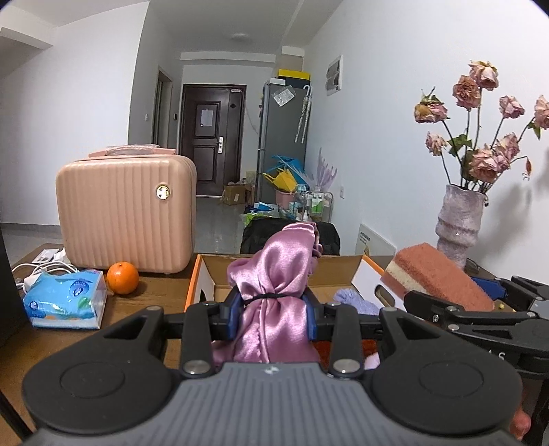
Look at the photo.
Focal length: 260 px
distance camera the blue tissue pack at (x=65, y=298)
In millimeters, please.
279 millimeters

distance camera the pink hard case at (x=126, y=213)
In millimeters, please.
421 millimeters

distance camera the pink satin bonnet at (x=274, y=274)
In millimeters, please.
135 millimeters

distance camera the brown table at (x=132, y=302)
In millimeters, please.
385 millimeters

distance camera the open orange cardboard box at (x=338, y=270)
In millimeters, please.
498 millimeters

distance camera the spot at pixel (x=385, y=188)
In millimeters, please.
1331 millimeters

